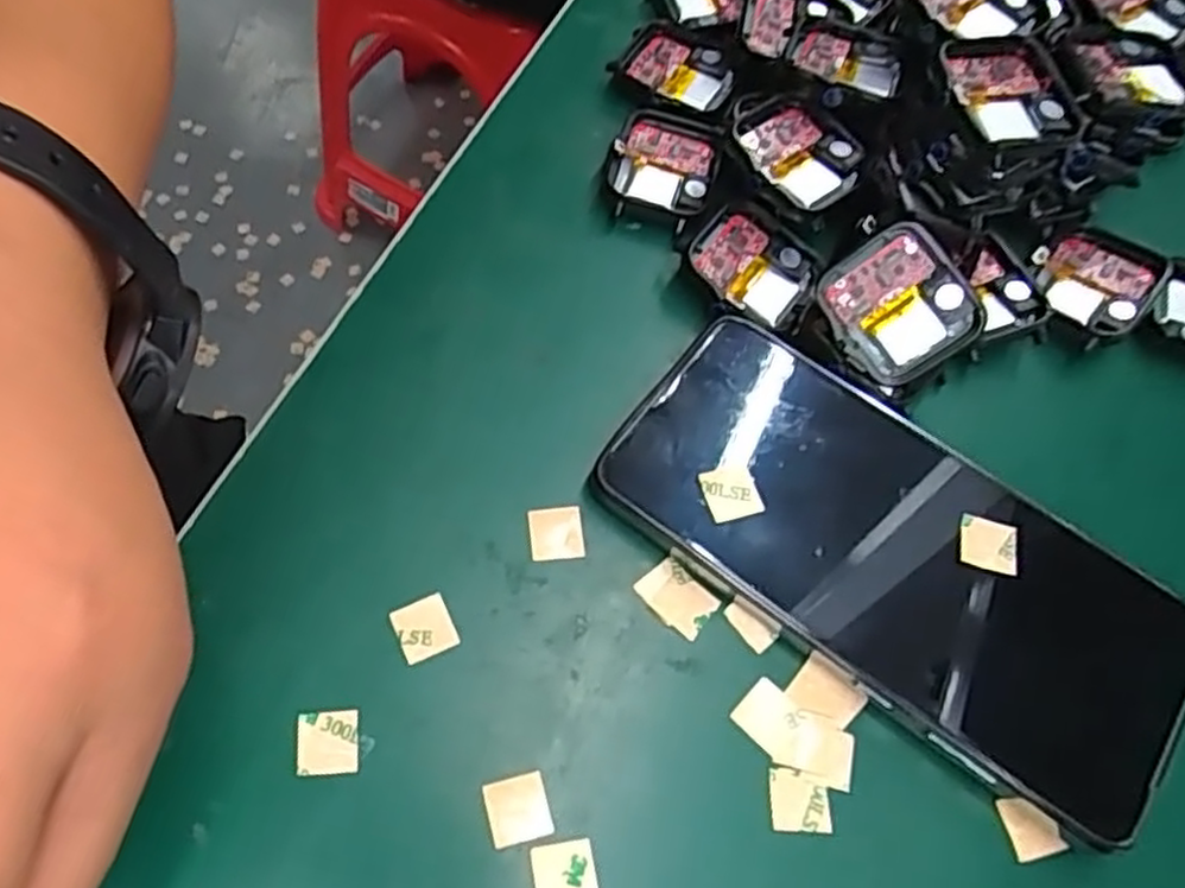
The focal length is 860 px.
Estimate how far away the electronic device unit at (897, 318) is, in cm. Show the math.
Opposite edges: (841, 360), (961, 271)
Physical size ≈ 4.5 cm
Size in pixels = √((961 − 841)² + (360 − 271)²) = 149 px
Depth = focal length × physical size / size in pixels = 860 × 4.5 / 149 = 26.0 cm
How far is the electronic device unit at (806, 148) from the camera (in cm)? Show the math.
Opposite edges: (748, 108), (844, 199)
Physical size ≈ 4.4 cm
Size in pixels = √((844 − 748)² + (199 − 108)²) = 132 px
Depth = focal length × physical size / size in pixels = 860 × 4.4 / 132 = 28.7 cm
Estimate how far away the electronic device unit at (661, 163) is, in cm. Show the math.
Opposite edges: (606, 156), (714, 187)
Physical size ≈ 4.0 cm
Size in pixels = √((714 − 606)² + (187 − 156)²) = 112 px
Depth = focal length × physical size / size in pixels = 860 × 4.0 / 112 = 30.7 cm
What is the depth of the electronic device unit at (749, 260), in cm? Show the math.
Opposite edges: (704, 222), (801, 310)
Physical size ≈ 4.3 cm
Size in pixels = √((801 − 704)² + (310 − 222)²) = 131 px
Depth = focal length × physical size / size in pixels = 860 × 4.3 / 131 = 28.2 cm
